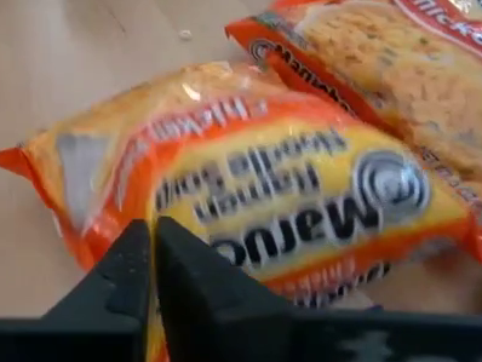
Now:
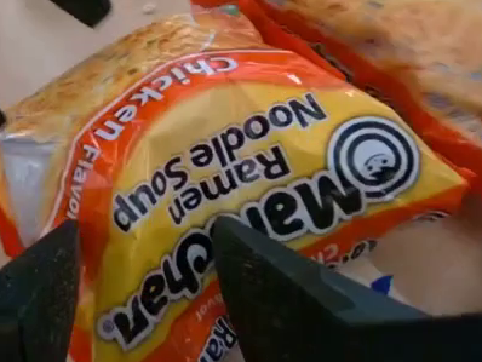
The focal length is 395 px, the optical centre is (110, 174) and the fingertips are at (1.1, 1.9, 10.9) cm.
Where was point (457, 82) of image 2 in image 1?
[445, 141]
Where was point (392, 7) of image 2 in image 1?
[401, 66]
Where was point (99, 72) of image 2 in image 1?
[150, 94]
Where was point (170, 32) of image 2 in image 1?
[210, 75]
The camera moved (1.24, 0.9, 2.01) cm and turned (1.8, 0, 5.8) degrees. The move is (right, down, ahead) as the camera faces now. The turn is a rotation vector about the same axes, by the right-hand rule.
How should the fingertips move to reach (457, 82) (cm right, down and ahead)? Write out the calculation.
Same point in image 1: (445, 141)
Lens distortion: small
With the camera's turn undone = (445, 141) rotated by (-1.8, 0, -5.8) degrees = (439, 120)
Disparity in y = 120 − 82 = 38 px
Pixels from centre = 120 − 174 = -54 px
Depth = (focal length × move down − pixels from centre × move ahead) / disparity = (395 × 0.9 − (-54) × 2.01) / 38 = (355.5 − (-108.54)) / 38 = 464.04 / 38 = 12.2 cm
Right of the camera = (x − centre x) × depth / focal length = (457 − 110) × 12.2 / 395 = 10.7 cm
Down from the camera = (y − centre y) × depth / focal length = (82 − 174) × 12.2 / 395 = -2.8 cm
Offset = (right, down, depth) − fingertips = (10.7, -2.8, 12.2) − (1.1, 1.9, 10.9) = (9.6, -4.7, 1.3) cm
Is that point where the fingertips would close? no
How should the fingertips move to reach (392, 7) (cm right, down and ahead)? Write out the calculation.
Same point in image 1: (401, 66)
Lens distortion: small
With the camera's turn undone = (401, 66) rotated by (-1.8, 0, -5.8) degrees = (387, 51)
Disparity in y = 51 − 7 = 44 px
Pixels from centre = 51 − 174 = -123 px
Depth = (focal length × move down − pixels from centre × move ahead) / disparity = (395 × 0.9 − (-123) × 2.01) / 44 = (355.5 − (-247.23)) / 44 = 602.73 / 44 = 13.7 cm
Right of the camera ≈ 9.9 cm
Down from the camera ≈ -5.9 cm
Offset = (right, down, depth) − fingertips = (9.9, -5.9, 13.7) − (1.1, 1.9, 10.9) = (8.8, -7.8, 2.8) cm
Is that point where the fingertips would close? no
